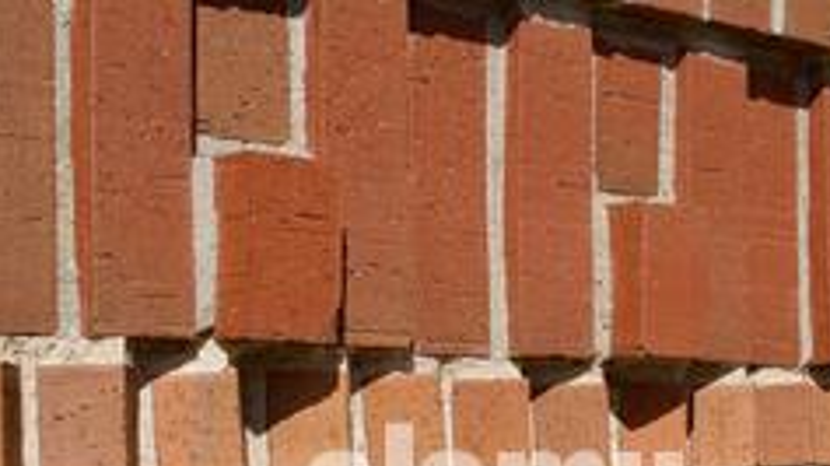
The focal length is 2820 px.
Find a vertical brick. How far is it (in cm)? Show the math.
Location: (548, 190)
Endpoints: (544, 22), (551, 355)
Size in pixels = √((551 - 544)² + (355 - 22)²) = 333 px
Real size ≈ 18.5 cm
Depth = focal length × real size / size in pixels = 2820 × 18.5 / 333 = 156.7 cm
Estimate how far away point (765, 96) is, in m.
1.71
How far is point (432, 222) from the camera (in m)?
1.51
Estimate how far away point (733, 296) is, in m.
1.67
